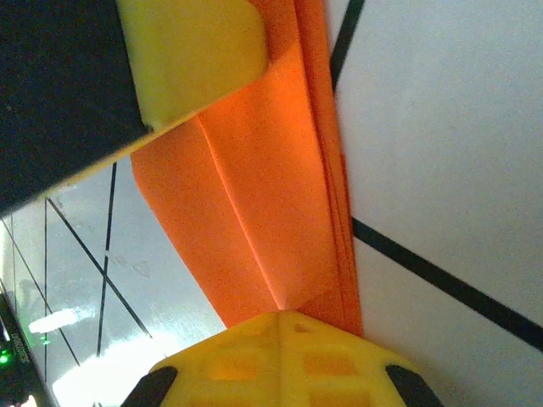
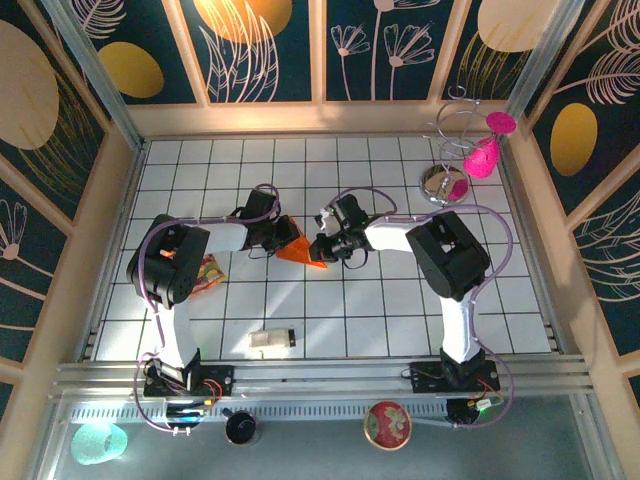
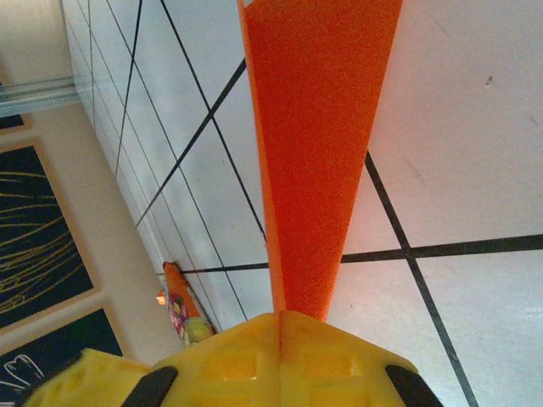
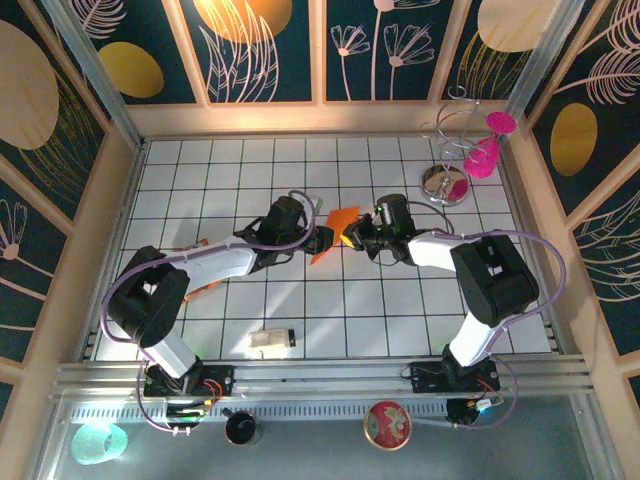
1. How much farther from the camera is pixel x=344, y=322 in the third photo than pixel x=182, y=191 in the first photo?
4.7 centimeters.
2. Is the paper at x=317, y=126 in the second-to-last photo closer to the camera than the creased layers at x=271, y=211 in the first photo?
No.
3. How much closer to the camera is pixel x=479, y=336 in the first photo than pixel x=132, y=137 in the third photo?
33.3 centimeters.
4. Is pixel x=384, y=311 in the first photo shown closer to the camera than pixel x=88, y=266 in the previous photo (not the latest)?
Yes.
